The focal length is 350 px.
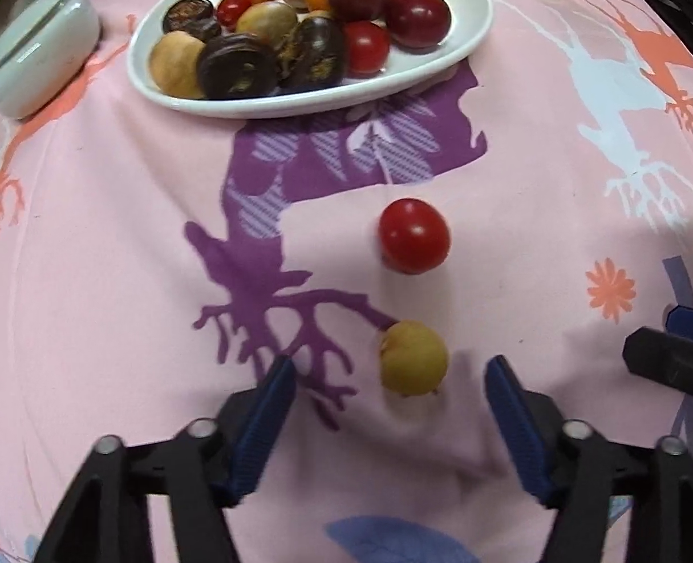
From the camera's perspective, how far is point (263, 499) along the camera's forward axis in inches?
4.96

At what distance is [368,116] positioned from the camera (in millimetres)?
175

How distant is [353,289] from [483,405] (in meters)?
0.074

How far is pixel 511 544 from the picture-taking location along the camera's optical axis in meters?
0.112

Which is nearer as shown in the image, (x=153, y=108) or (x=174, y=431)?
(x=174, y=431)

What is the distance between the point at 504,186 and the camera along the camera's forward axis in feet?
0.525

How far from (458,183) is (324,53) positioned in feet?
0.303

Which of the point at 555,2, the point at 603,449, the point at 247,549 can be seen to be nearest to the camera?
the point at 603,449

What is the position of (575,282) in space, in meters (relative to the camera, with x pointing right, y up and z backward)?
(0.110, -0.001, -0.144)

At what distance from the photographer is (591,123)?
17.0 centimetres

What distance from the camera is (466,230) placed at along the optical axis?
15.4cm

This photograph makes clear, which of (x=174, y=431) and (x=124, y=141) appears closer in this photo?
(x=174, y=431)

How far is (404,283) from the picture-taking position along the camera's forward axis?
0.486 feet

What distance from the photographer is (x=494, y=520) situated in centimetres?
11.7

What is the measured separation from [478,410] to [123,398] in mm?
163

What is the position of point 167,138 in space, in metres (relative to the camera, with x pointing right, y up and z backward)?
(-0.108, 0.082, -0.176)

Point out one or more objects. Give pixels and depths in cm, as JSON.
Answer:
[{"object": "small yellow fruit", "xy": [413, 359], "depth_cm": 11.9}, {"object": "bench", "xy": [104, 250], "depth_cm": 15.8}, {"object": "white plate", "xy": [481, 10], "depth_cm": 16.6}, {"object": "red tomato", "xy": [413, 237], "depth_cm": 13.1}]

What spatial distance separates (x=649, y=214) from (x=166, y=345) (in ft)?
0.901
